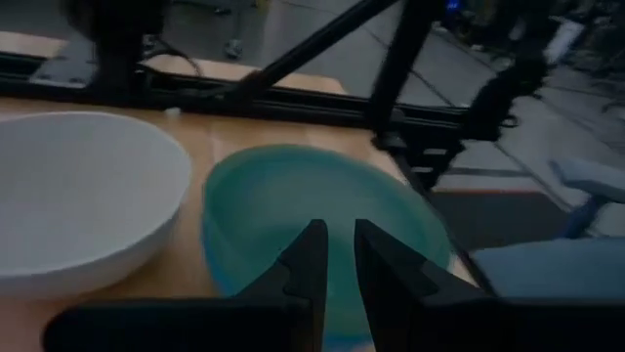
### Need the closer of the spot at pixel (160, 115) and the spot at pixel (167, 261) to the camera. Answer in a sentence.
I'd say the spot at pixel (167, 261).

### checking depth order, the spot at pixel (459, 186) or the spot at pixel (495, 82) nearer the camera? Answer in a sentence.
The closer one is the spot at pixel (495, 82).

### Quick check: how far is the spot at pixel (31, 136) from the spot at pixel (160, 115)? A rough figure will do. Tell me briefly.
Around 18 cm.

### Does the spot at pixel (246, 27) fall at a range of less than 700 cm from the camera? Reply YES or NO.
YES

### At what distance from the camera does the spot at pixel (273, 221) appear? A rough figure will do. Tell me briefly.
27 cm from the camera.

